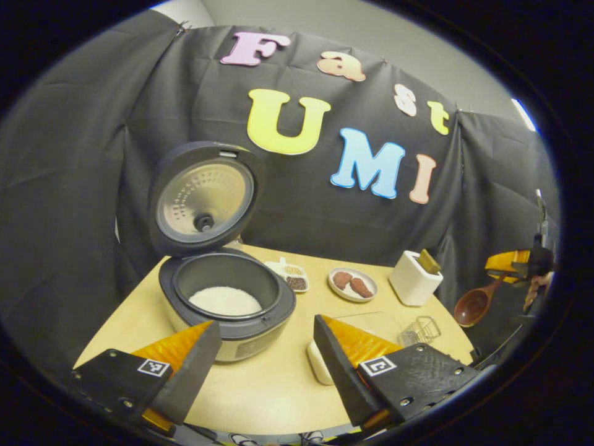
**Question:** I'd like to know which is nearer the camera: point (348, 191) or point (208, 104).
[A] point (208, 104)
[B] point (348, 191)
**Answer:** A

**Question:** I'd like to know which is nearer the camera: point (213, 234) or point (118, 202).
[A] point (118, 202)
[B] point (213, 234)
**Answer:** B

**Question:** Tell me the distance between the camera and point (199, 119).
[A] 1432 millimeters
[B] 652 millimeters
[C] 966 millimeters
**Answer:** B

